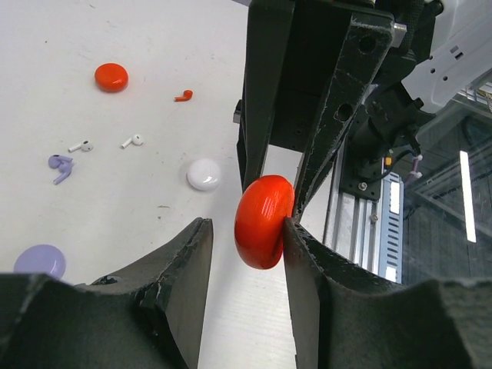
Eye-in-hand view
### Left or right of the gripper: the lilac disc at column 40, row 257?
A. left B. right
A. left

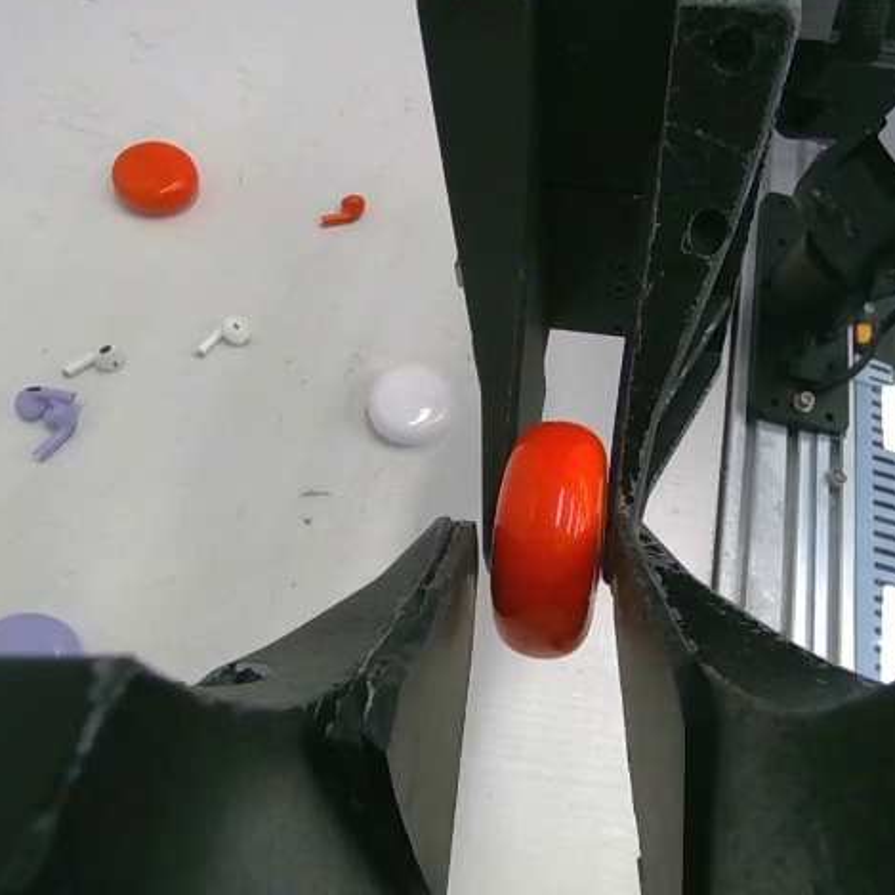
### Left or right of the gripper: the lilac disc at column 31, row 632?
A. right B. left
B. left

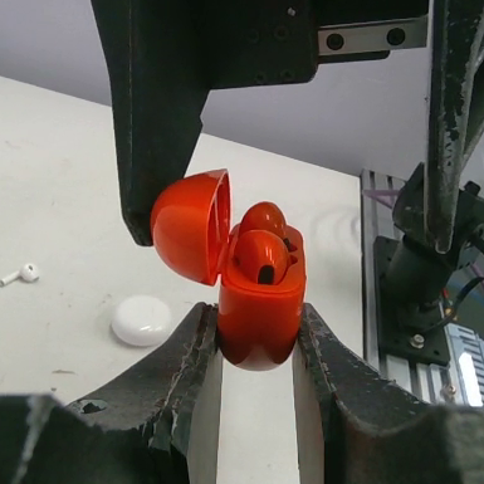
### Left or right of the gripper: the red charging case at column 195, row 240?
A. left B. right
A. left

